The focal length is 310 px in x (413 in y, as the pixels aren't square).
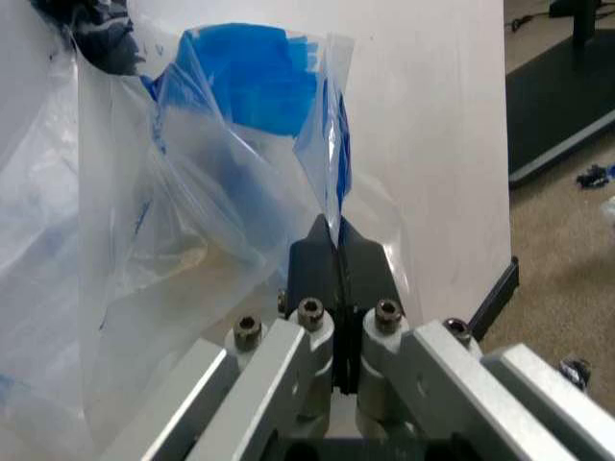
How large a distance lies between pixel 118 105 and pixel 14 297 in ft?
0.411

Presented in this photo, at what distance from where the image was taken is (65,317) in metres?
0.237

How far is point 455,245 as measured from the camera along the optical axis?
52.6 cm

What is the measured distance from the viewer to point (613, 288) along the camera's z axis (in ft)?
1.935

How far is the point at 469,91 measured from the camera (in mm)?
471

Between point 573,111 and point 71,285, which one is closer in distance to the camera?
point 71,285

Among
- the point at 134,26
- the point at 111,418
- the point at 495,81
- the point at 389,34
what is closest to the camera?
the point at 134,26

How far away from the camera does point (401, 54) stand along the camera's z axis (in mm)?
376

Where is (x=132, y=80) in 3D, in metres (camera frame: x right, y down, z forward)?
(-0.118, -0.078, 0.211)

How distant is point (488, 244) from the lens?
59.4 cm

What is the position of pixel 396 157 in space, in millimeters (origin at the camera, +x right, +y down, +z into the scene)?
(119, -72, 404)

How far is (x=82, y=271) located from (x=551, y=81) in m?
1.340

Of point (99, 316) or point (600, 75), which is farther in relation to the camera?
point (600, 75)

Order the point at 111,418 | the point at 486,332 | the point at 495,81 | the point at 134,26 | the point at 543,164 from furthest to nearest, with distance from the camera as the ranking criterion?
the point at 543,164
the point at 486,332
the point at 495,81
the point at 111,418
the point at 134,26

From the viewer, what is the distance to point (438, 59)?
417 mm

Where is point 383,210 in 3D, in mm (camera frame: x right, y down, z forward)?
(103, -21, 404)

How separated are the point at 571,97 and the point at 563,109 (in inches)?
2.44

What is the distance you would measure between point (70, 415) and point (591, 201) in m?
1.029

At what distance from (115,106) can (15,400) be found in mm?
180

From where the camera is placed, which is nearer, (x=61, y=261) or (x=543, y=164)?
(x=61, y=261)

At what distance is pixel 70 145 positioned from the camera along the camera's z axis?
0.218 metres

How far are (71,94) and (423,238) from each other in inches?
17.09

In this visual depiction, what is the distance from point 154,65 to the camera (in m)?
0.214
